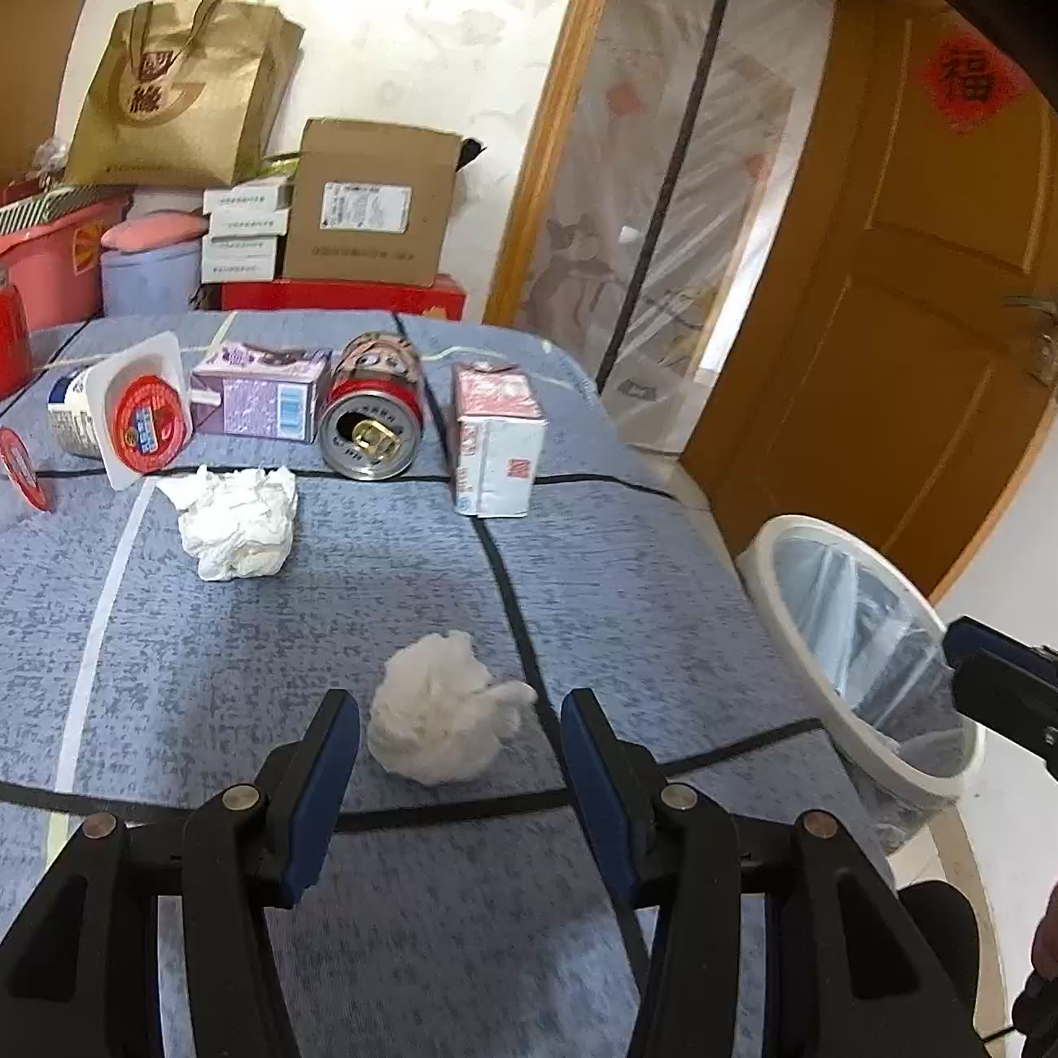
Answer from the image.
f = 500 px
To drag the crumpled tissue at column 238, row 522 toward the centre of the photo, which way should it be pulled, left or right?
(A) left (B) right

B

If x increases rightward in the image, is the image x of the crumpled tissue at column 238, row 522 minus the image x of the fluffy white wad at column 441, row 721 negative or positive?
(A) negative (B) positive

A

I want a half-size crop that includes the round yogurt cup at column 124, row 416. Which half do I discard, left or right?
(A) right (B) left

A

